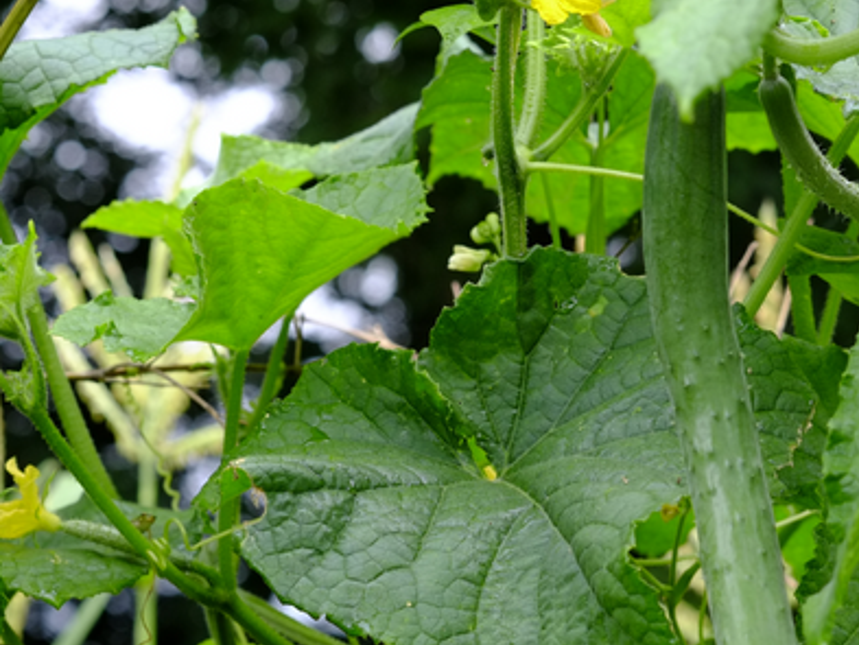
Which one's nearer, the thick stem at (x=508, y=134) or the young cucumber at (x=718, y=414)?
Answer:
The young cucumber is closest.
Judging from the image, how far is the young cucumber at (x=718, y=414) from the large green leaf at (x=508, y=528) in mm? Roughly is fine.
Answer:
96 millimetres
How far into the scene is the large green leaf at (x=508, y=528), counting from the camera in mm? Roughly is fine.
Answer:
It's 620 millimetres away.
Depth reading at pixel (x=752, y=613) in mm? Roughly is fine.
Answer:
Its depth is about 523 millimetres.
